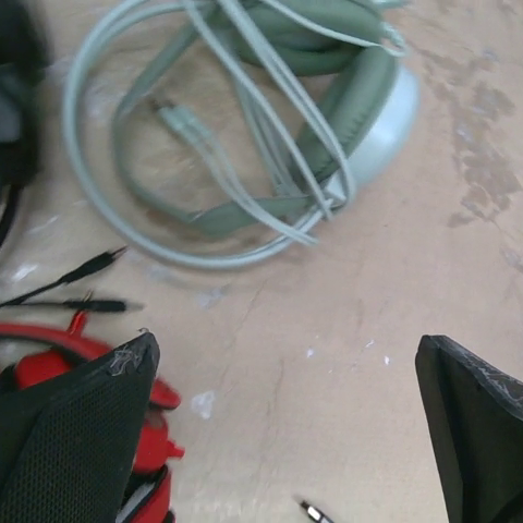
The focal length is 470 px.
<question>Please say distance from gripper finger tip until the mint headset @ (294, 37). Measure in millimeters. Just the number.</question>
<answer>227</answer>
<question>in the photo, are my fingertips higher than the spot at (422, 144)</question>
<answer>no</answer>
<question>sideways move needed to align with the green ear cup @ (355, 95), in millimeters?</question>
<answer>27 right</answer>
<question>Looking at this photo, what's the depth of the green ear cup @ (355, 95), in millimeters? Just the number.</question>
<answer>279</answer>
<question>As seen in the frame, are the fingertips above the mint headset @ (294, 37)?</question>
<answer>no</answer>
